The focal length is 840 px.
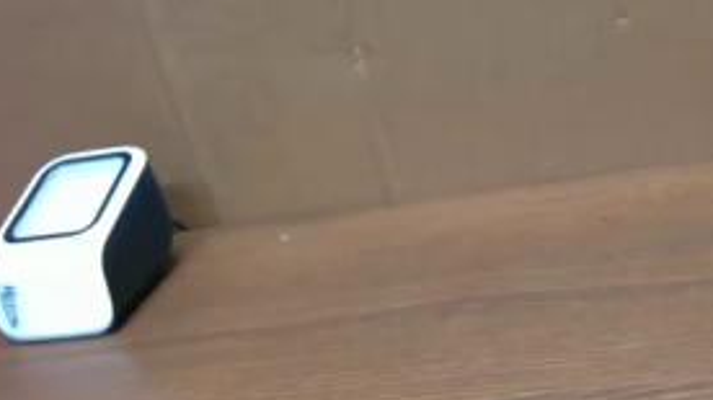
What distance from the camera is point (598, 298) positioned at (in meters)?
0.46

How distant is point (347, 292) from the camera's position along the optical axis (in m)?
0.55

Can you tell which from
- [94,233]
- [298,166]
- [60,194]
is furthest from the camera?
[298,166]

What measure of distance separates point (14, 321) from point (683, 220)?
1.452ft

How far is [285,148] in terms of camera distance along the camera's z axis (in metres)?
0.68

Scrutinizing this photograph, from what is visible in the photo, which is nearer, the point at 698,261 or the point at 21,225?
the point at 698,261

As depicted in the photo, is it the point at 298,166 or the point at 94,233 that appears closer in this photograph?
the point at 94,233

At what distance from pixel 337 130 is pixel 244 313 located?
167 millimetres

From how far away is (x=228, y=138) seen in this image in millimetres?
683

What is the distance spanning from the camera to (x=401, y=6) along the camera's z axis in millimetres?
600

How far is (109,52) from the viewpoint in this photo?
26.63 inches

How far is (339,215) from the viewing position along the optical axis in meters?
0.67

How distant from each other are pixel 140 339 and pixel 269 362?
0.363 ft

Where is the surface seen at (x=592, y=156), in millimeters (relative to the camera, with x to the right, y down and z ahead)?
(178, -33, 611)

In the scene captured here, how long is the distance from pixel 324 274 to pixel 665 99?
0.27 metres

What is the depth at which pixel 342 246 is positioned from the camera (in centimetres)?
62.1

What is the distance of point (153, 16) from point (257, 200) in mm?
158

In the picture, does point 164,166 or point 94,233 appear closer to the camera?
point 94,233

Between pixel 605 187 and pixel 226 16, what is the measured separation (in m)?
0.30

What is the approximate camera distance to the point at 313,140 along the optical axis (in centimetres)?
66.5

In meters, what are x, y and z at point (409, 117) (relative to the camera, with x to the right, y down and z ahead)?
(0.042, -0.062, 0.636)

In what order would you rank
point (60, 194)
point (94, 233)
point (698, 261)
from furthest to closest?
point (60, 194)
point (94, 233)
point (698, 261)

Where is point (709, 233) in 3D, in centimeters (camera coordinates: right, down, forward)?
(21.9, 2.1, 49.2)
